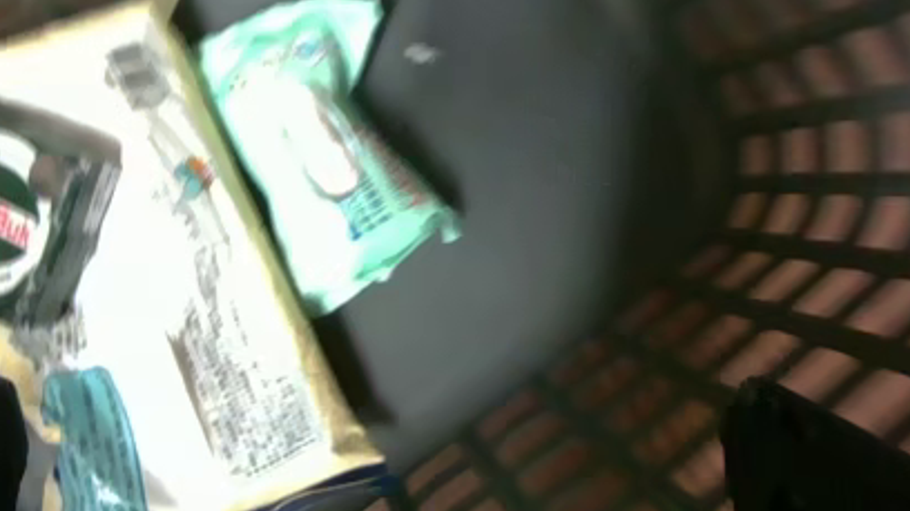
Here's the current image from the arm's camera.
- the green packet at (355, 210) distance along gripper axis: 17.2 cm
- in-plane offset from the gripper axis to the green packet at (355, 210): Left 0.5 cm, down 6.6 cm
